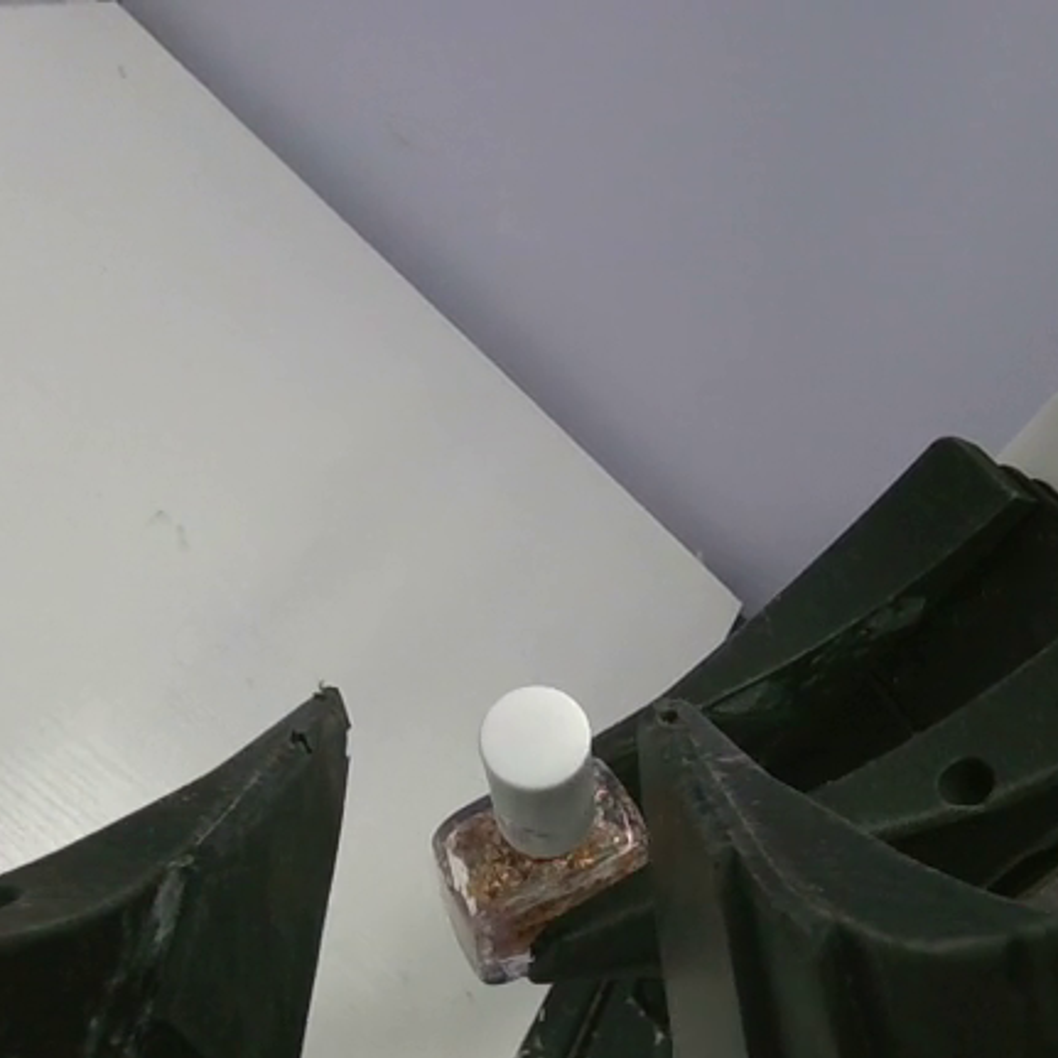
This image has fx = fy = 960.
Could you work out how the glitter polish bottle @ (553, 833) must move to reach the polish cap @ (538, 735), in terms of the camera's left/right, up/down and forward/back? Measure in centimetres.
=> 0.2 cm to the left, 1.7 cm up, 1.5 cm back.
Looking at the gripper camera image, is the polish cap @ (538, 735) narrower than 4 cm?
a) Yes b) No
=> a)
